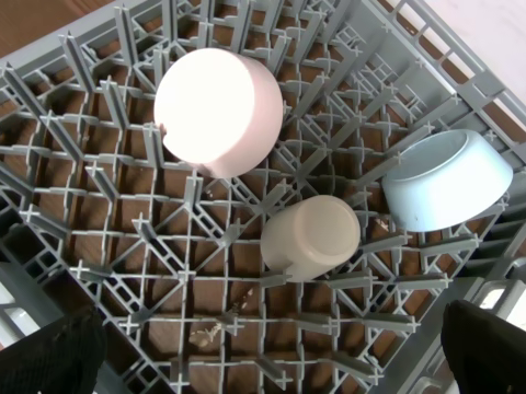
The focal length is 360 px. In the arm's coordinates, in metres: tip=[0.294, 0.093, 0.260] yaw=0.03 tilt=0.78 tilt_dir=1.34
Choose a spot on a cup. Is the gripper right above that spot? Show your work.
Cup: at (310, 236)
Spot straight below the gripper: (195, 308)
Error right in the picture ≈ 0.076 m
Error up in the picture ≈ 0.056 m
Picture right, in the arm's axes = (cos(yaw), sin(yaw)) = (cos(0.03), sin(0.03)) = (1.000, 0.030)
Picture up, in the arm's axes = (-sin(yaw), cos(yaw)) = (-0.030, 1.000)
Move = error right × picture right + error up × picture up = 0.076 × (1.000, 0.030) + 0.056 × (-0.030, 1.000) = (0.074, 0.058) m
New position = tip + move = (0.294, 0.093) + (0.074, 0.058) = (0.368, 0.151) m
Length of the move = √(0.074² + 0.058²) = 0.094 m
Lined up (within 0.02 m)? 0.094 ≥ 0.02, so no
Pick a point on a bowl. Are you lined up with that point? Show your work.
Bowl: at (452, 176)
Spot straight below the gripper: (195, 308)
Error right in the picture ≈ 0.197 m
Error up in the picture ≈ 0.110 m
Picture right, in the arm's axes = (cos(yaw), sin(yaw)) = (cos(0.03), sin(0.03)) = (1.000, 0.030)
Picture up, in the arm's axes = (-sin(yaw), cos(yaw)) = (-0.030, 1.000)
Move = error right × picture right + error up × picture up = 0.197 × (1.000, 0.030) + 0.110 × (-0.030, 1.000) = (0.194, 0.116) m
New position = tip + move = (0.294, 0.093) + (0.194, 0.116) = (0.488, 0.209) m
Length of the move = √(0.194² + 0.116²) = 0.226 m
Lined up (within 0.02 m)? 0.226 ≥ 0.02, so no
